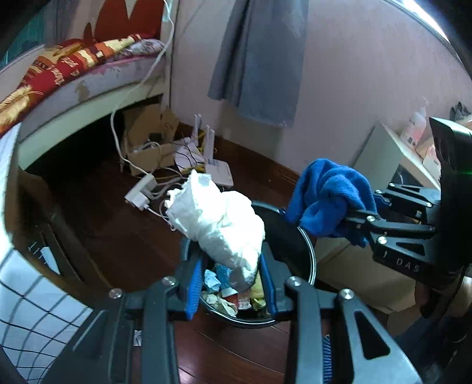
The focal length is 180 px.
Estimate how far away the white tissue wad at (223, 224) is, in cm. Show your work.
Actual size ~ 6.3 cm
Edge pixels: (184, 183), (258, 261)
Size in the image = sqrt((258 - 184)**2 + (261 - 183)**2) = 108 px
Distance = focal length * actual size / size in the image = 180 * 6.3 / 108 = 10.5 cm
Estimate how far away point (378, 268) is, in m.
0.332
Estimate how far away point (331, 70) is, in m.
0.414
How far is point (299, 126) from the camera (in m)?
0.617
